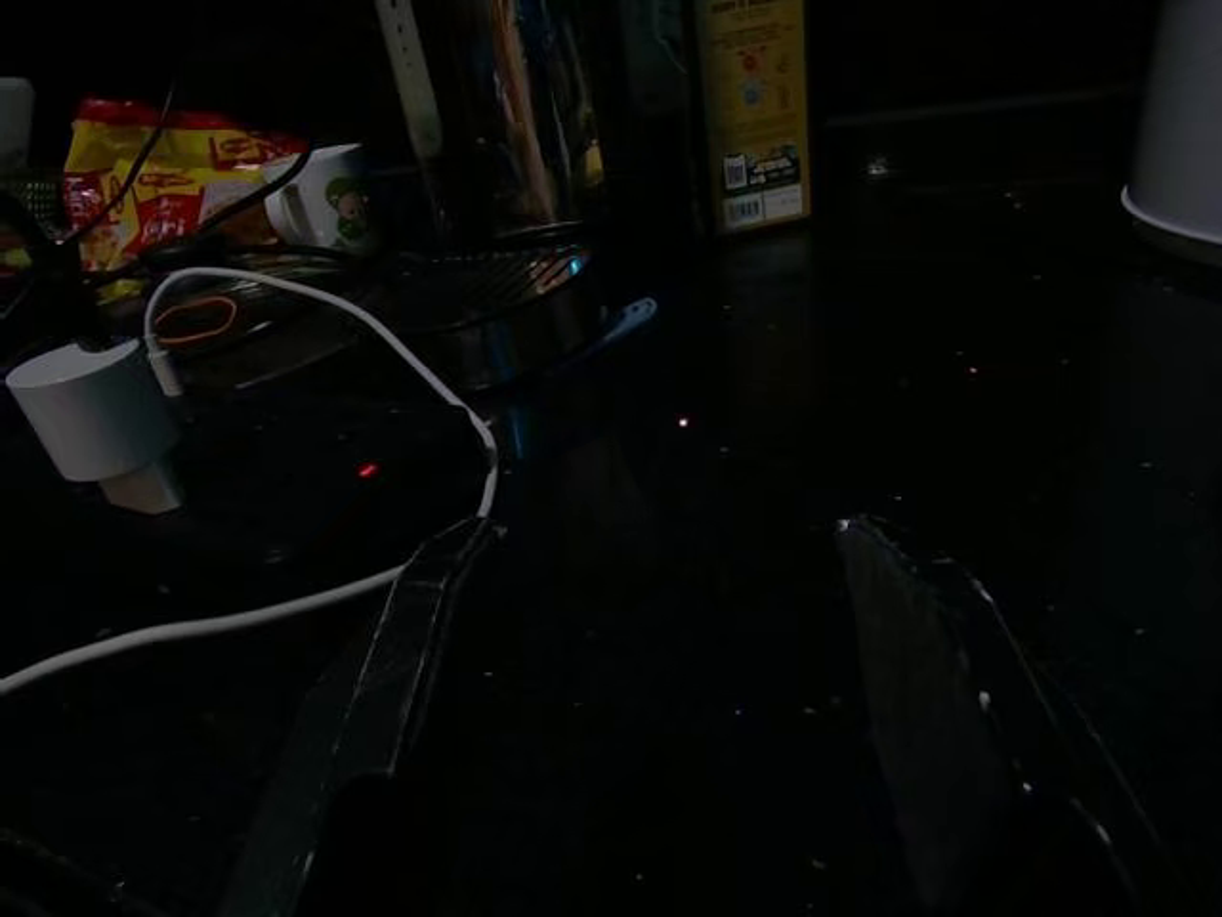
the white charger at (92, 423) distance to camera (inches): 9.0
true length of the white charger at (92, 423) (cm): 5.5
